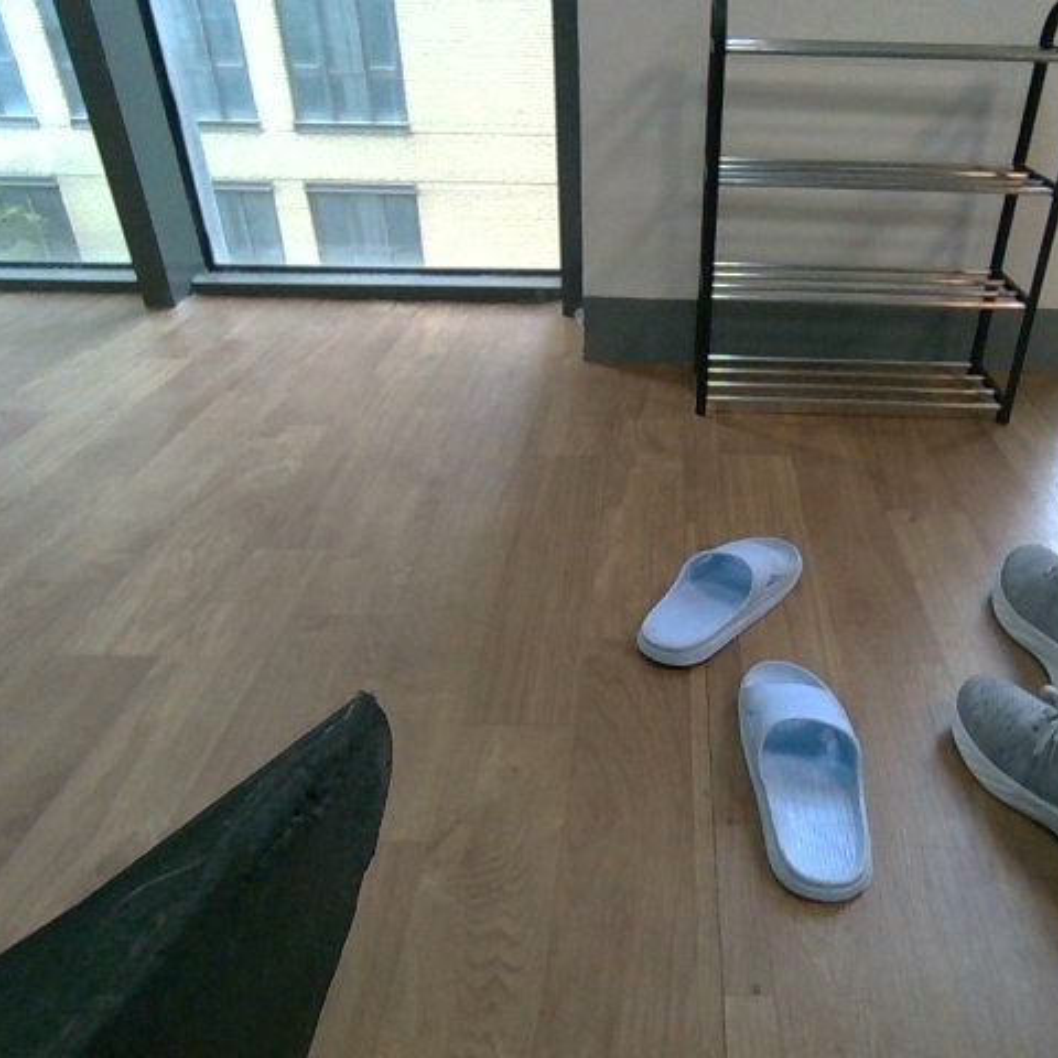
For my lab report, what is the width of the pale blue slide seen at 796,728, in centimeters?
Approximately 8.9 centimeters.

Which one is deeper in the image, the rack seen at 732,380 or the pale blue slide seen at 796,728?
That's the rack.

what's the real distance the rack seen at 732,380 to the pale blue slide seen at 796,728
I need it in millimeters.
My estimate is 854 millimeters.

